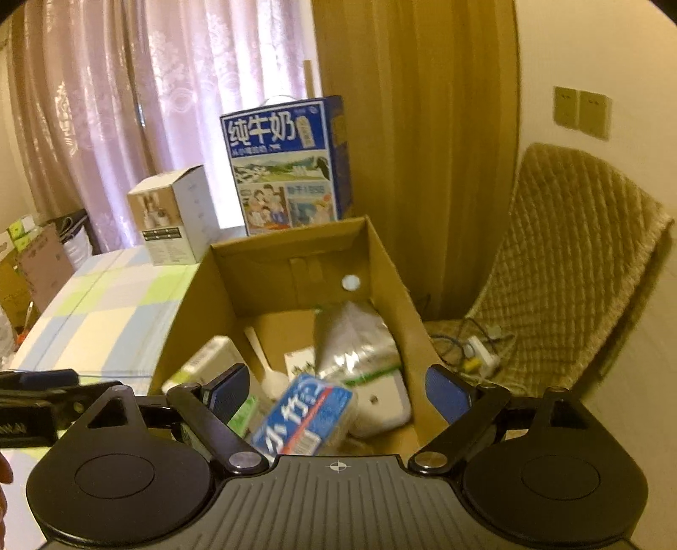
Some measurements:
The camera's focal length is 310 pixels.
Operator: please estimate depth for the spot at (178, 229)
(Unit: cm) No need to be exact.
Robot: Around 58 centimetres
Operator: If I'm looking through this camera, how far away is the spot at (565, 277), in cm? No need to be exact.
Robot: Around 52 centimetres
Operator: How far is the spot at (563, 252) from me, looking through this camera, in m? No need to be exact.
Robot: Around 0.52 metres
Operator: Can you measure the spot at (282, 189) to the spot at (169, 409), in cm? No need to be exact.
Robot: Around 57 centimetres
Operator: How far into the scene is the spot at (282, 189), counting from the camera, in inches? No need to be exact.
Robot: Around 23 inches
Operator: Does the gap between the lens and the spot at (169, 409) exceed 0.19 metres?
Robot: No
